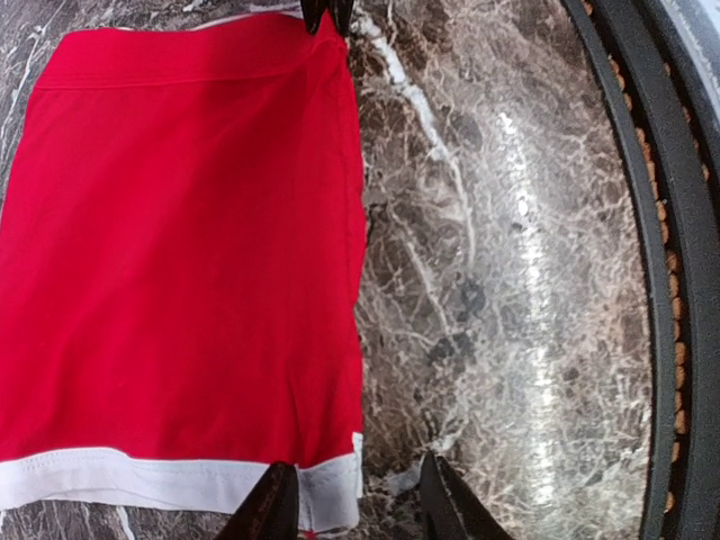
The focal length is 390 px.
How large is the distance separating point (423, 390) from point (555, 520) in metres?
0.065

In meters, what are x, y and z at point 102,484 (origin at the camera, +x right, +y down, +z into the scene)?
(-0.100, 0.086, 0.117)

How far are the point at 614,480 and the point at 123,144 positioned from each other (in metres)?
0.220

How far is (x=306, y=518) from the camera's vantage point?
4.04 inches

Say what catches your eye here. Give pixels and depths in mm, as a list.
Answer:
- underwear [191, 226]: 123 mm
- white waistband [325, 494]: 102 mm

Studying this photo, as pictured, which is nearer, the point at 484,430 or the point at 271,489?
the point at 271,489

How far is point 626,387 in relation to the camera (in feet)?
0.321

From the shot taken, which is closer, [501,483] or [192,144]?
[501,483]

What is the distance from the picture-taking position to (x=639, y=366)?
3.85 inches

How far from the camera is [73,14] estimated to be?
0.603 ft

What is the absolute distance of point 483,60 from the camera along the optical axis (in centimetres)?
12.2

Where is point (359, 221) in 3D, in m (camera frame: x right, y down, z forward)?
(0.003, -0.016, 0.119)

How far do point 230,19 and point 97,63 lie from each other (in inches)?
2.76

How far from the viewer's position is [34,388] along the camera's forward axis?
0.386 feet

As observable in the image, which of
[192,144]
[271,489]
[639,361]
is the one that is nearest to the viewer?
[271,489]

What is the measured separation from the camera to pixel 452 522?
0.064 metres

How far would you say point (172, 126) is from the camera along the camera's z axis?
0.435 ft

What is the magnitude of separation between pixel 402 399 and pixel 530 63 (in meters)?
0.127
